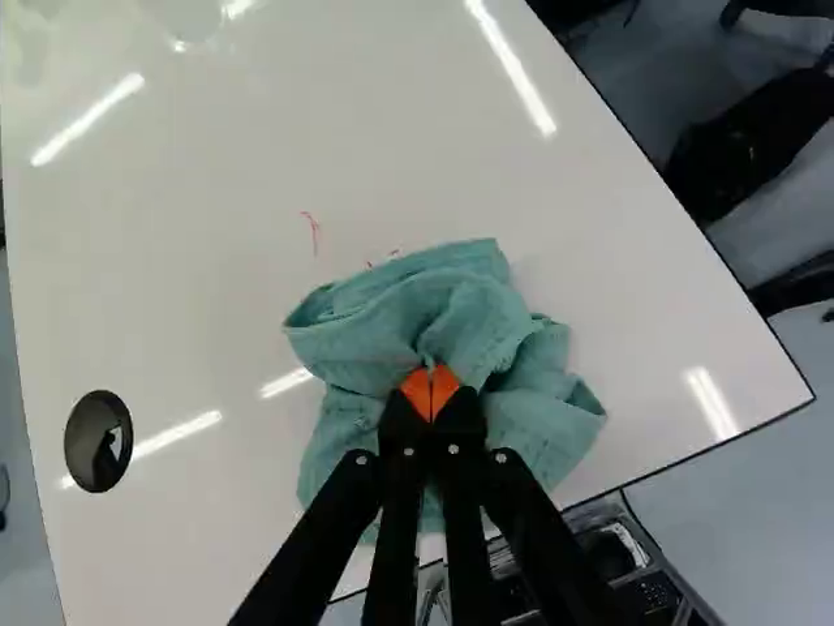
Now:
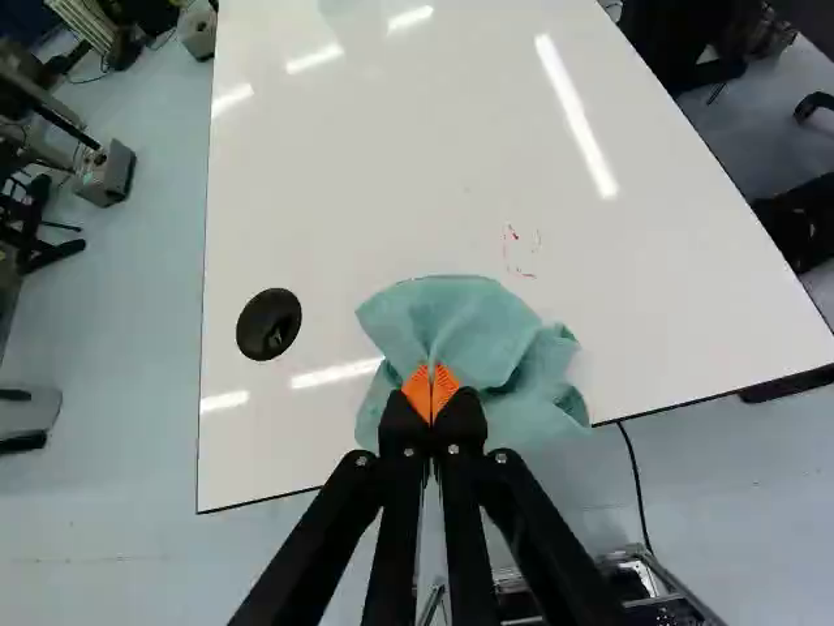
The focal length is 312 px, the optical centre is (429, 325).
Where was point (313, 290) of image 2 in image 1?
[141, 387]
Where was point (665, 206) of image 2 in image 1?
[561, 205]
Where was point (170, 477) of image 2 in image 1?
hidden
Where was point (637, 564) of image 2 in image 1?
[617, 526]
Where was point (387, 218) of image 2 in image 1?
[217, 271]
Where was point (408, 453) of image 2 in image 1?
on the gripper
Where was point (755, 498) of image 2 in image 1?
hidden
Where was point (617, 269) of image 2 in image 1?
hidden
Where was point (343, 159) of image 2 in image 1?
[153, 193]
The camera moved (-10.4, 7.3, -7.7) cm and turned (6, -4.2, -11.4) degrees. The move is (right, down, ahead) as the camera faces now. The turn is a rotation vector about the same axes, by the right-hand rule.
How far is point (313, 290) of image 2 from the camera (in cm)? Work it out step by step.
Match in image 1: (141, 387)
Lens distortion: small
With the camera's turn undone = (141, 387) rotated by (-6, 4.2, 11.4) degrees = (167, 363)
Disparity in x = 167 - 313 = -146 px
Pixels from centre = 167 - 429 = -262 px
Depth = (focal length * move right - pixels from centre * move ahead) / disparity = (312 * (-10.4) - (-262) * (-7.7)) / (-146) = (-3244.8 - 2017.4) / (-146) = -5262.2 / (-146) = 36.0 cm
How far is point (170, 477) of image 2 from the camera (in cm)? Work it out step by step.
Match in image 1: hidden, so can't triangulate
Depth ~ 117.8 cm
